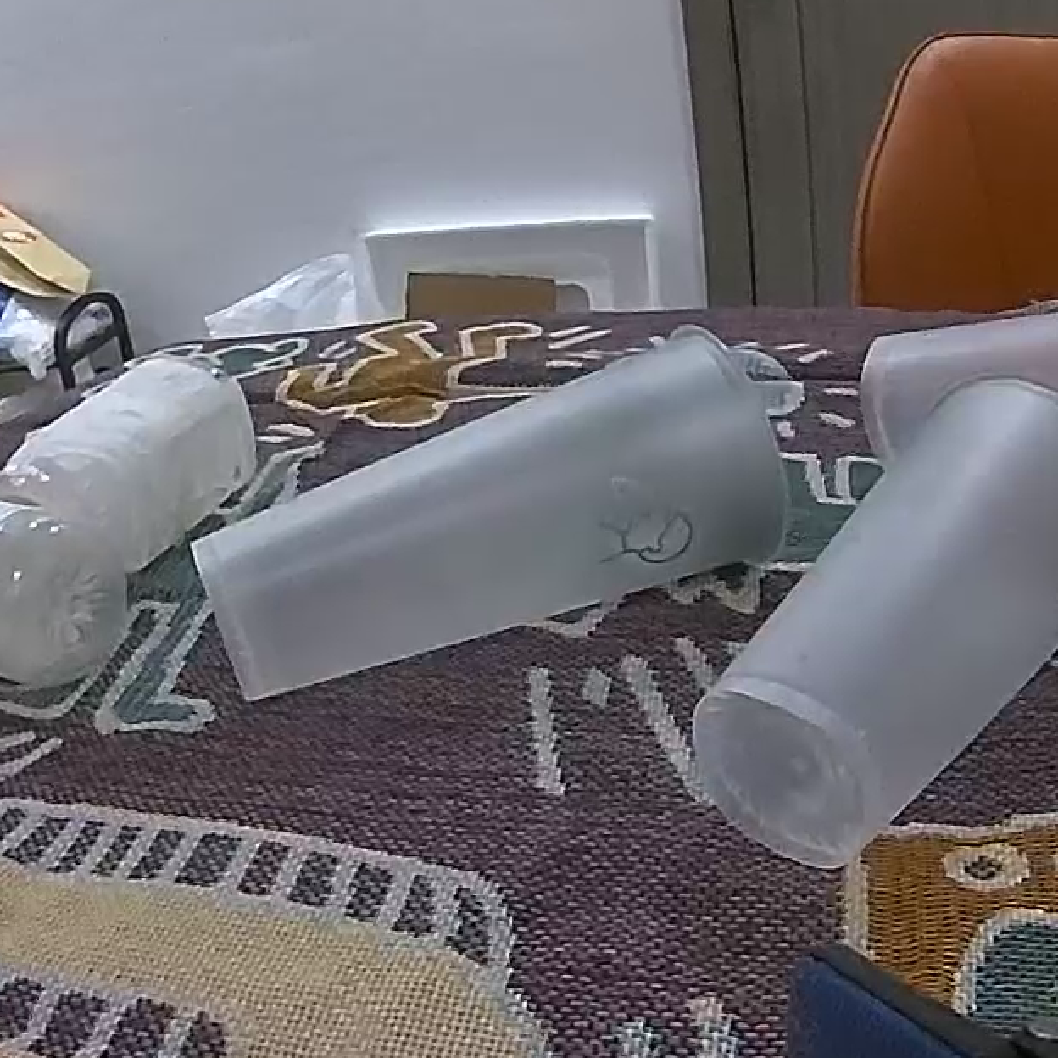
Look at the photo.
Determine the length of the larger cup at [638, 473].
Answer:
About 18.4 cm.
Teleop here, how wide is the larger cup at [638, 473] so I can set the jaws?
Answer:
About 6.8 cm.
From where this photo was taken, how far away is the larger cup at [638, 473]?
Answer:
About 39.0 cm.
